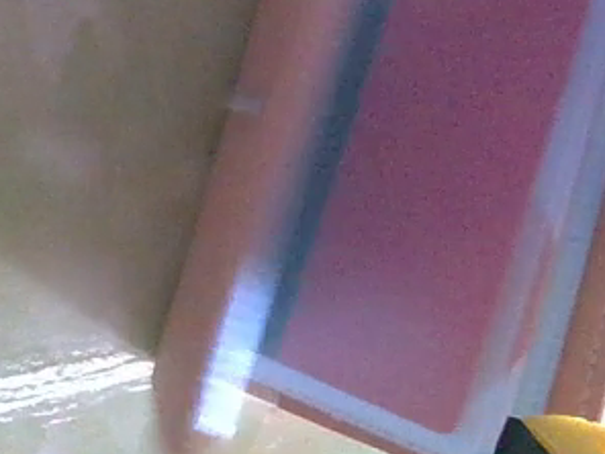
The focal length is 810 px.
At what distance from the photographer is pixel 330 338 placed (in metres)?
0.15

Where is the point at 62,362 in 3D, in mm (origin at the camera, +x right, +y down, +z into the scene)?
(-48, 27, 159)

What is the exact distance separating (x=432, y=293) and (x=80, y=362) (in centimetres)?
7.1

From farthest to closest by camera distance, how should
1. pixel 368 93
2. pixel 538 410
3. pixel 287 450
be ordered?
pixel 287 450 → pixel 368 93 → pixel 538 410

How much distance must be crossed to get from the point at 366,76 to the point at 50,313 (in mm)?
78

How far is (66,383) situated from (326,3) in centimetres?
9.4

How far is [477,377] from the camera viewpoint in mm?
141

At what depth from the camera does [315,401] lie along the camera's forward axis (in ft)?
0.51

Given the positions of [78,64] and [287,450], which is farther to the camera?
[287,450]

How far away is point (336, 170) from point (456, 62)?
30 mm

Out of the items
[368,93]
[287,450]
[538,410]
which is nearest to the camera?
[538,410]

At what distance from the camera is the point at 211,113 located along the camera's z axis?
0.560 ft

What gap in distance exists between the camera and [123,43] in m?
0.15

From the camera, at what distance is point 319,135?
16.0 cm

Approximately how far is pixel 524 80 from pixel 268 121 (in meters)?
0.05

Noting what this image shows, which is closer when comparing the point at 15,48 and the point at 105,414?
the point at 15,48

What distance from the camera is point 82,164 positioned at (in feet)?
0.51

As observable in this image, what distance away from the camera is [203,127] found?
17.0 centimetres

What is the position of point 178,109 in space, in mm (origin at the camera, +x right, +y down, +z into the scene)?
(-26, -25, 166)

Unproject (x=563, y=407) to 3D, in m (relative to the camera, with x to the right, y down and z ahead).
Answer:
(0.041, 0.028, 0.135)

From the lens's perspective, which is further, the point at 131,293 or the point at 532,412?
the point at 131,293

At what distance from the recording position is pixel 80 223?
0.16 m

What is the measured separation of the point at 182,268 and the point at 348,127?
0.05 m
